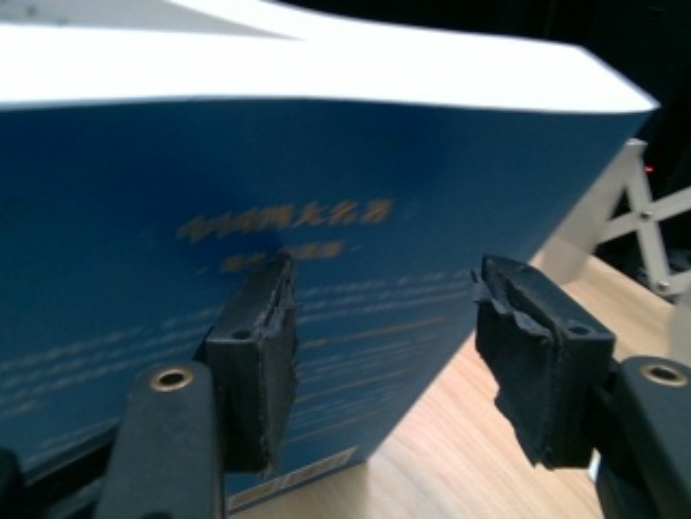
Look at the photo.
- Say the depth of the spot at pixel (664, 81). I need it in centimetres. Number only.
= 125.6
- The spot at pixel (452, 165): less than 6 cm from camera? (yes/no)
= no
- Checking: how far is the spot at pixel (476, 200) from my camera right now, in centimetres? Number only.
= 13.6
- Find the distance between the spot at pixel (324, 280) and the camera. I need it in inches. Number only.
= 5.3
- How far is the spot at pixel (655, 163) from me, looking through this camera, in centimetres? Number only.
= 135.4
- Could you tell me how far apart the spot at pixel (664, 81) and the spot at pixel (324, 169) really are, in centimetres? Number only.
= 151.3
